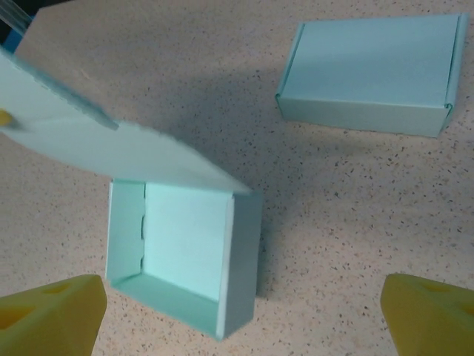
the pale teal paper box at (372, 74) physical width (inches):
6
